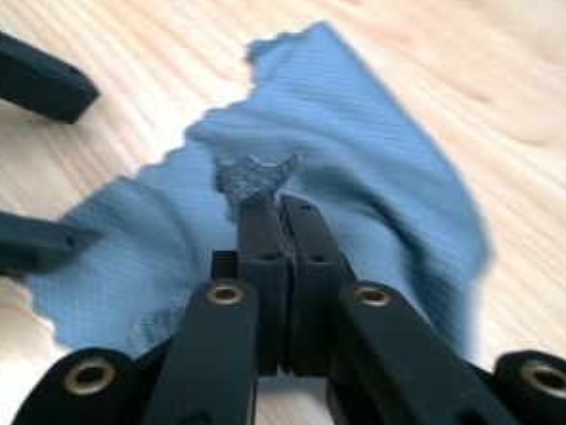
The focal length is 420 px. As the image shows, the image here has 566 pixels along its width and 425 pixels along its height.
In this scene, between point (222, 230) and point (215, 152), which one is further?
point (215, 152)

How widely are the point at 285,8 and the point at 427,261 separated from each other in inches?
5.79

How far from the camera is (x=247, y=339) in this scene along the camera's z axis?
0.06 metres

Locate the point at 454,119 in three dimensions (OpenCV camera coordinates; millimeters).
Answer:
(80, -44, 205)

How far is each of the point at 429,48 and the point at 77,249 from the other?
0.20m

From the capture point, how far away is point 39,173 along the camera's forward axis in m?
0.15

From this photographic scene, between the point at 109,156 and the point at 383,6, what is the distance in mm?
169

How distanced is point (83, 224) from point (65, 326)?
0.124ft

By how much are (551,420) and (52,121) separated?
7.02 inches

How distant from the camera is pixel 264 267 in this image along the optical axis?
0.08 m

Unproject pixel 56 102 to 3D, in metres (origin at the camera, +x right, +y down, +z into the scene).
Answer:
(-0.087, -0.042, 0.151)

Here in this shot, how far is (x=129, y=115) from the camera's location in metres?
0.17

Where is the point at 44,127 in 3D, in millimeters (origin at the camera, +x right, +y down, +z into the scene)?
(-97, -35, 160)

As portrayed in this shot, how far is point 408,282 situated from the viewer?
0.16 m

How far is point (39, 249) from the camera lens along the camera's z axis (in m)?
0.11

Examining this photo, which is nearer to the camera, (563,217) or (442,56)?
(563,217)

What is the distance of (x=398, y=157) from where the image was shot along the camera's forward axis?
0.591 ft

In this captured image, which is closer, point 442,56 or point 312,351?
point 312,351

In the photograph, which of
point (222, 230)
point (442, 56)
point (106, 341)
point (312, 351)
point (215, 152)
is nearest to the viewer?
point (312, 351)

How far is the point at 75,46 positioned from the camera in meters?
0.18

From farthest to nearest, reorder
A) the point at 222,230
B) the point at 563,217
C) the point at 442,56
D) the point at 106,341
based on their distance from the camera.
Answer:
the point at 442,56
the point at 563,217
the point at 222,230
the point at 106,341

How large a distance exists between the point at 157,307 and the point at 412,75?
0.17m

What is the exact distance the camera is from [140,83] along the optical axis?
0.18m
